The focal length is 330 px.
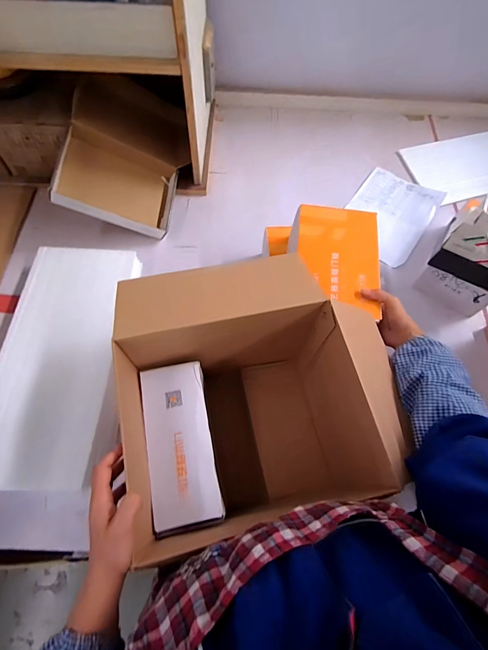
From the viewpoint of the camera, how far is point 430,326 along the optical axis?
0.80 metres

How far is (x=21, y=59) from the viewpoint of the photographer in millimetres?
675

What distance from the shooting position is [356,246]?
0.62 metres

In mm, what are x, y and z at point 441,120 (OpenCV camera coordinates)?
(648, -671, 1108)

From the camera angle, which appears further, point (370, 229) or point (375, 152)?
point (375, 152)

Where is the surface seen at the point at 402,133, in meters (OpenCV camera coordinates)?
(0.496, -0.601, 1.056)

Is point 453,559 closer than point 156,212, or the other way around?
point 453,559

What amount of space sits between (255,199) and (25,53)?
56.0cm

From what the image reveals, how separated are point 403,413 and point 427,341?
128 millimetres

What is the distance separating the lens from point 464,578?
0.737 feet

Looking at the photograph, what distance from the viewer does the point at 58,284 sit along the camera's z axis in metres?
0.72

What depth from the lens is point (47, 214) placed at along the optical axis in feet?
2.89

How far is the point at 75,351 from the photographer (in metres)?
0.66

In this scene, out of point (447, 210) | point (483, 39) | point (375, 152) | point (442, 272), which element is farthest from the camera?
point (483, 39)

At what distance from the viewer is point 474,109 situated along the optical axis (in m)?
1.09

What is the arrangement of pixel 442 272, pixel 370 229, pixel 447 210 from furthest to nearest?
pixel 447 210 → pixel 442 272 → pixel 370 229

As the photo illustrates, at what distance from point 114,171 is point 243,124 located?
1.432ft

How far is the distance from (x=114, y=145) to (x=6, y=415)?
2.109 feet

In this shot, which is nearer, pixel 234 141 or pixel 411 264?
pixel 411 264

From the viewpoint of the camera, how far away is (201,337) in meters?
0.57

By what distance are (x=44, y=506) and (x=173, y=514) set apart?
0.29 metres

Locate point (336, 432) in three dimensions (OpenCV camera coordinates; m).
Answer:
(0.179, 0.207, 0.647)

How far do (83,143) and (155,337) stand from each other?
1.769ft
